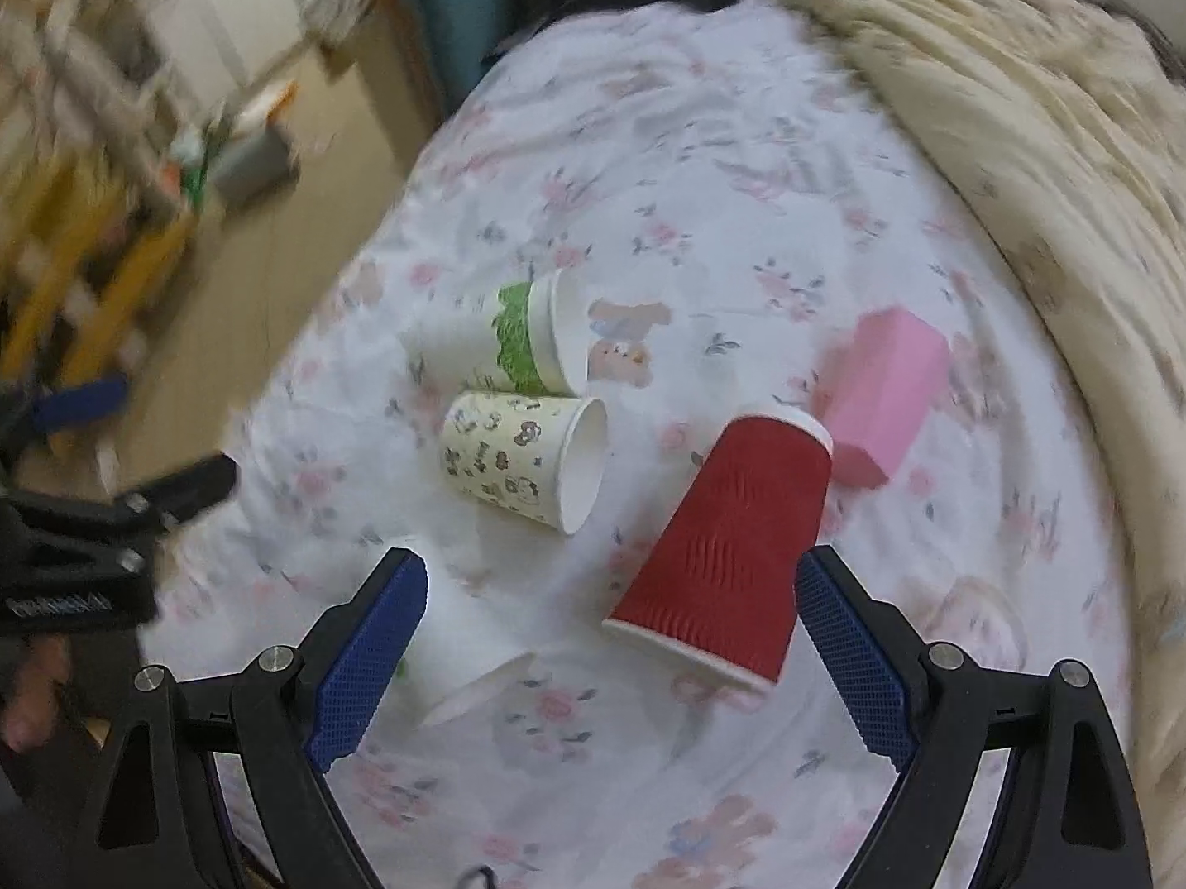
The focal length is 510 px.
If the cartoon-print cup at 531,456 were turned to face away from the red ribbed paper cup at 710,597, which way would it face in the image, right or left?
=> left
With y growing downward, would a filter keeping objects whose y is greater than the y of the cartoon-print cup at 531,456 keep the red ribbed paper cup at 710,597?
=> yes
As the camera sees it, on which side, right or left, is the cartoon-print cup at 531,456 free to be touched without a sideways swipe also catching the red ribbed paper cup at 710,597?
=> left
Pulling the pink box at 894,362 toward the side edge of the photo it's closest to: right or left?
=> right
